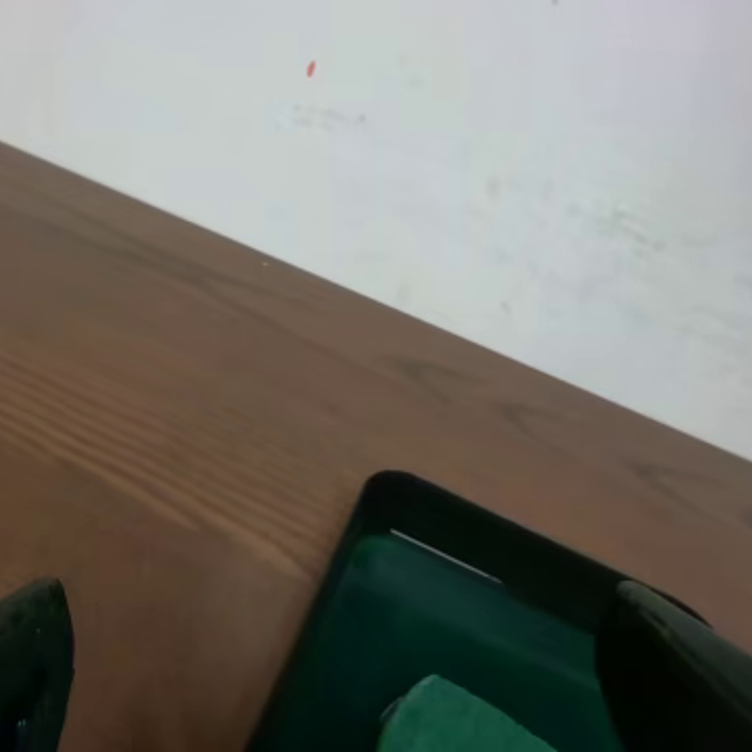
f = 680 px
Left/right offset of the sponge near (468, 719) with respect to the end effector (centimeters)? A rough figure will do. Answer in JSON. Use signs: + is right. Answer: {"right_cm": 5}
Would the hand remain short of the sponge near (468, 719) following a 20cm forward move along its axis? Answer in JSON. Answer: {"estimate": false}
